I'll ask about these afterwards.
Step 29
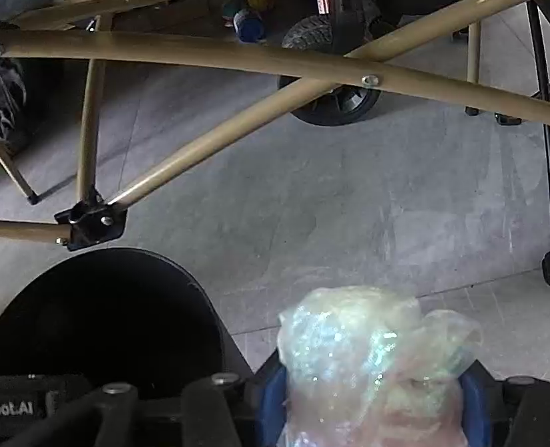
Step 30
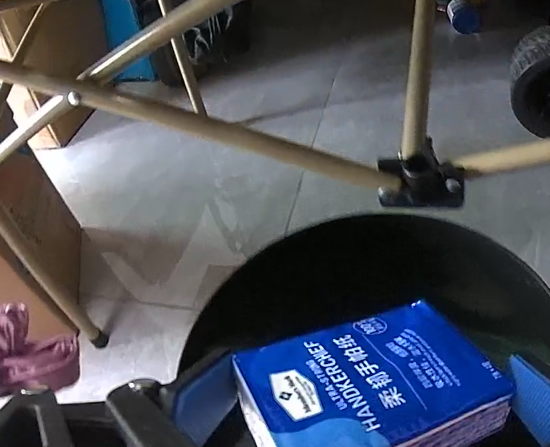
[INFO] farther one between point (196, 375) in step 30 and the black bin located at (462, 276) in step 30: black bin located at (462, 276) in step 30
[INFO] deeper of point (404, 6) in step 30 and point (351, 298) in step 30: point (404, 6) in step 30
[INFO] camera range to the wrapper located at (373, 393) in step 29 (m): 0.105
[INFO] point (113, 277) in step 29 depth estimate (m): 0.374
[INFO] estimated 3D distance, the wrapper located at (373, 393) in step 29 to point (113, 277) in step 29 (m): 0.307
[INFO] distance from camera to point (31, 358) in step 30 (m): 0.235
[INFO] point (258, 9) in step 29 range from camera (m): 1.098
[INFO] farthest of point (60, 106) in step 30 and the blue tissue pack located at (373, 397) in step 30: point (60, 106) in step 30
